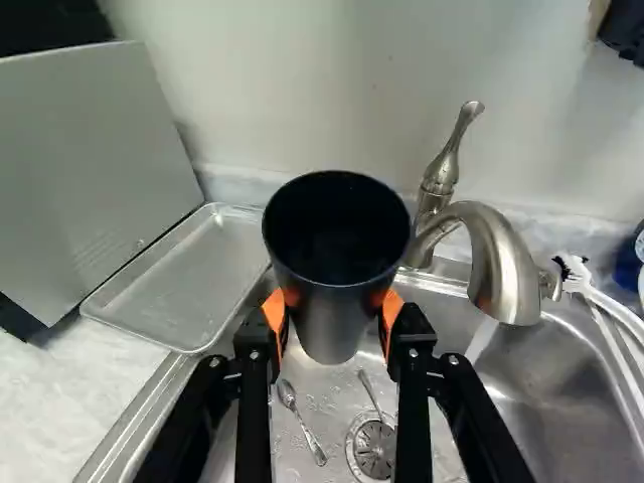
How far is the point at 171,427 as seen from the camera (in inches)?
3.61

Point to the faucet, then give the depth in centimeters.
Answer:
[498, 264], 18.9 centimeters

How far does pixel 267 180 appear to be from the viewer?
0.521 meters

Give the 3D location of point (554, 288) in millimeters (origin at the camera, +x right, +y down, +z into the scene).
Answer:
(306, 50, 322)

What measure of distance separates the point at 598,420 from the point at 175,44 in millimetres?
875

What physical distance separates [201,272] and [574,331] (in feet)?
2.027

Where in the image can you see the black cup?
(334, 330)

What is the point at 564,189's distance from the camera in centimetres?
39.8

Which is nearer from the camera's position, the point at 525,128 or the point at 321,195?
the point at 321,195

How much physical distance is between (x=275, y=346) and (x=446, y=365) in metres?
0.090

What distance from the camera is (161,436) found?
0.089 meters

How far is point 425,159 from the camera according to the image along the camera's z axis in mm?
428

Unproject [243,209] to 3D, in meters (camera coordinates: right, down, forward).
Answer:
(-0.202, -0.096, 0.557)

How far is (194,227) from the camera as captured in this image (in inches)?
20.65

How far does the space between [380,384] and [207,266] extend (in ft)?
1.378

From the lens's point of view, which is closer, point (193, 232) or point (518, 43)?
point (518, 43)

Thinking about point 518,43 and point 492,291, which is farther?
point 518,43

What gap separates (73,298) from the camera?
13.68 inches

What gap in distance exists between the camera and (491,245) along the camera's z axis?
197 mm
